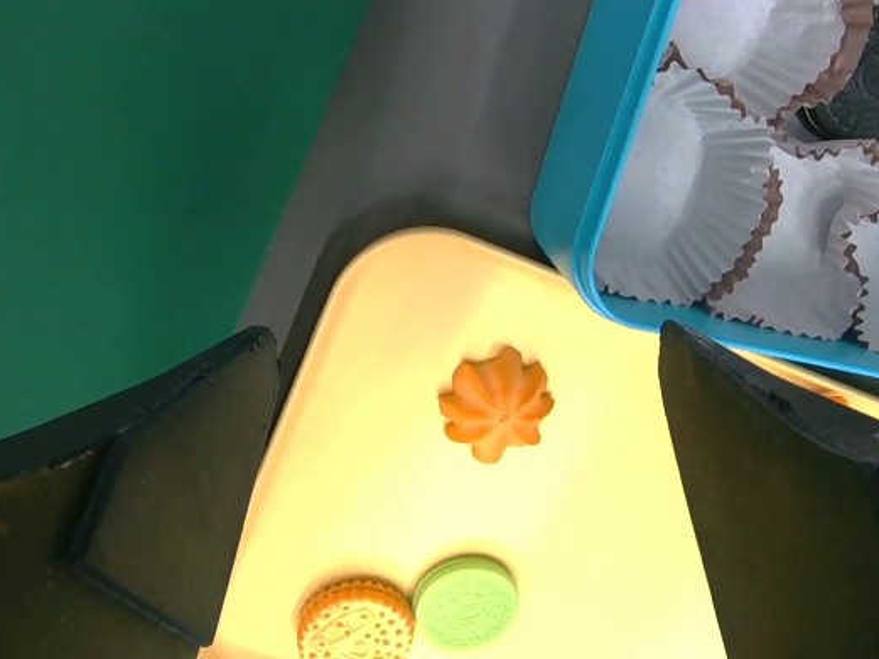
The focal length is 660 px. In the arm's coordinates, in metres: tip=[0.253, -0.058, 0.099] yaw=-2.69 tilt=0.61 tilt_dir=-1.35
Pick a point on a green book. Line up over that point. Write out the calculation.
Green book: pixel (115, 53)
Where the gripper would land: (431, 248)
Offset right in the picture ≈ -0.088 m
Offset up in the picture ≈ 0.065 m
Picture right, in the arm's axes = (cos(yaw), sin(yaw)) = (cos(-2.69), sin(-2.69)) = (-0.900, -0.436)
Picture up, in the arm's axes = (-sin(yaw), cos(yaw)) = (0.436, -0.900)
Move = offset right · picture right + offset up · picture up = -0.088 · (-0.900, -0.436) + 0.065 · (0.436, -0.900) = (0.108, -0.020) m
New position = tip + move = (0.253, -0.058) + (0.108, -0.020) = (0.361, -0.078) m
Length of the move = √(0.108² + (-0.020)²) = 0.110 m
Lined up already (within 0.02 m)? 0.110 ≥ 0.02, so no
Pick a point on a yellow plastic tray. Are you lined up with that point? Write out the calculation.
Yellow plastic tray: pixel (334, 407)
Where the gripper would land: (431, 248)
Offset right in the picture ≈ -0.036 m
Offset up in the picture ≈ -0.060 m
Picture right, in the arm's axes = (cos(yaw), sin(yaw)) = (cos(-2.69), sin(-2.69)) = (-0.900, -0.436)
Picture up, in the arm's axes = (-sin(yaw), cos(yaw)) = (0.436, -0.900)
Move = offset right · picture right + offset up · picture up = -0.036 · (-0.900, -0.436) + (-0.060) · (0.436, -0.900) = (0.006, 0.070) m
New position = tip + move = (0.253, -0.058) + (0.006, 0.070) = (0.259, 0.012) m
Length of the move = √(0.006² + 0.070²) = 0.070 m
Lined up (within 0.02 m)? 0.070 ≥ 0.02, so no
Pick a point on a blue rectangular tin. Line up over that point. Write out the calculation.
Blue rectangular tin: pixel (589, 214)
Where the gripper would land: (431, 248)
Offset right in the picture ≈ 0.039 m
Offset up in the picture ≈ 0.020 m
Picture right, in the arm's axes = (cos(yaw), sin(yaw)) = (cos(-2.69), sin(-2.69)) = (-0.900, -0.436)
Picture up, in the arm's axes = (-sin(yaw), cos(yaw)) = (0.436, -0.900)
Move = offset right · picture right + offset up · picture up = 0.039 · (-0.900, -0.436) + 0.020 · (0.436, -0.900) = (-0.026, -0.035) m
New position = tip + move = (0.253, -0.058) + (-0.026, -0.035) = (0.227, -0.093) m
Length of the move = √((-0.026)² + (-0.035)²) = 0.044 m
Lined up already (within 0.02 m)? 0.044 ≥ 0.02, so no
